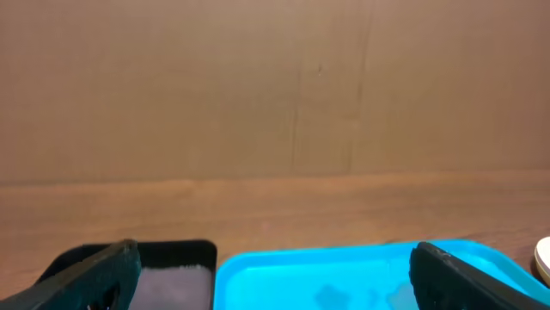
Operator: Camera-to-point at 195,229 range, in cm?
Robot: 45.7
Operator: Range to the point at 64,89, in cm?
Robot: 52.6
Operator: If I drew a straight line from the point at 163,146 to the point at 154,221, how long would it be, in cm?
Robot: 18.1
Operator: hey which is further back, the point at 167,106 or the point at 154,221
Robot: point at 167,106
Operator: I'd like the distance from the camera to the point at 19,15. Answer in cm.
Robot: 47.9
